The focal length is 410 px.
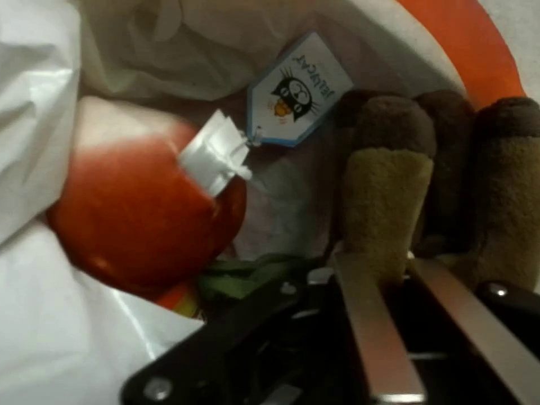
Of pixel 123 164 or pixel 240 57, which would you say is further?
pixel 240 57

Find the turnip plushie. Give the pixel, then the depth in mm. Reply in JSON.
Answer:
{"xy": [136, 208], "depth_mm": 139}

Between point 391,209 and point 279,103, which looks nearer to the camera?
point 391,209

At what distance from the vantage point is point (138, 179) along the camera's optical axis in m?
0.137

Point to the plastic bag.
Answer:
(13, 303)

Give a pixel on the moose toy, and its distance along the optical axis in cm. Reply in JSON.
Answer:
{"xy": [388, 192], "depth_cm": 12.9}

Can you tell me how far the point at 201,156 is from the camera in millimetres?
138

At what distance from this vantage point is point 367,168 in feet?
0.430

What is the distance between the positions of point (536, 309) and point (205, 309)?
0.473 feet

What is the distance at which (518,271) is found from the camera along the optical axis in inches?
5.21

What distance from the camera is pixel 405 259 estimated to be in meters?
0.131

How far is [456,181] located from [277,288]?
0.265ft

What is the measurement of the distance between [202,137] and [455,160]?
91 mm

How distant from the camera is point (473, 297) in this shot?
0.356 ft

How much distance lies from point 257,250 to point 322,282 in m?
0.099

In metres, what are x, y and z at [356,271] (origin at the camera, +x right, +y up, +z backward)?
(0.025, -0.020, -0.119)

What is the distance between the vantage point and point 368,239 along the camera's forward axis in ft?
0.426

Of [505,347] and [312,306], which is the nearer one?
[505,347]

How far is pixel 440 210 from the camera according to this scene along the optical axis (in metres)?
0.152

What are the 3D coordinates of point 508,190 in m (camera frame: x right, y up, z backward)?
(0.081, 0.004, -0.136)
